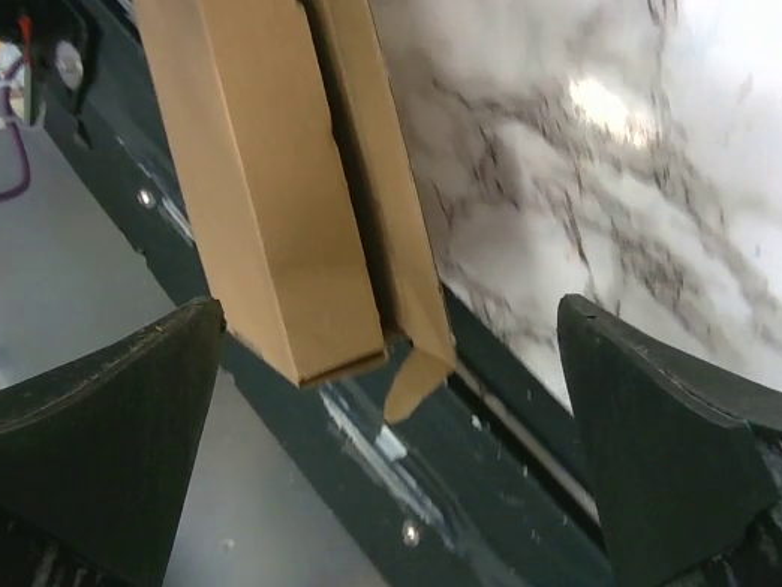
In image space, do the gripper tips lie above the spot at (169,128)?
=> no
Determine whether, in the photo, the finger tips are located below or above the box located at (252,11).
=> below
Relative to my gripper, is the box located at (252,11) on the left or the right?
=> left
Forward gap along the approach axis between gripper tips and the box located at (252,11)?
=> 67 millimeters
